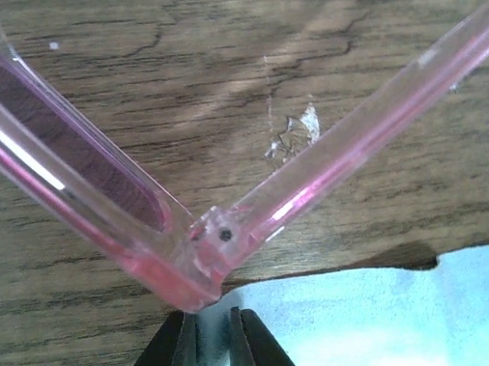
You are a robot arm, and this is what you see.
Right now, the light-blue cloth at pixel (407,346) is 0.056 m from the gripper tips.
